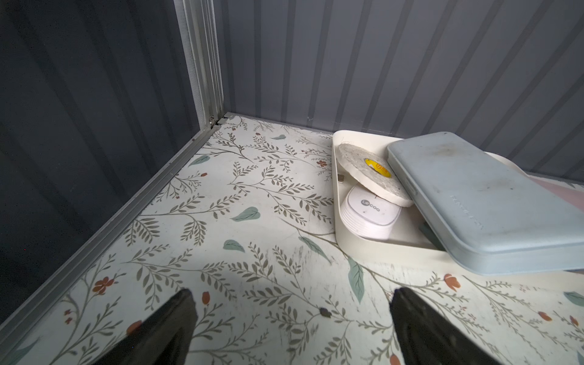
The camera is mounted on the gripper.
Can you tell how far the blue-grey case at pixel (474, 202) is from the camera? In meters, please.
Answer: It's roughly 0.174 m from the lens.
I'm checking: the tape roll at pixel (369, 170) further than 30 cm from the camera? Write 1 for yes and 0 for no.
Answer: 0
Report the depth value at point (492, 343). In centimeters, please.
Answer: Roughly 16.7 cm from the viewpoint.
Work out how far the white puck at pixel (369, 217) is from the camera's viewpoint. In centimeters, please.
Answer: It's roughly 20.6 cm from the lens.
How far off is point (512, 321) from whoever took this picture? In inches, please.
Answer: Approximately 7.1 in.
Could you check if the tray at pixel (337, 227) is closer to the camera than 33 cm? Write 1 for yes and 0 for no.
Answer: 1
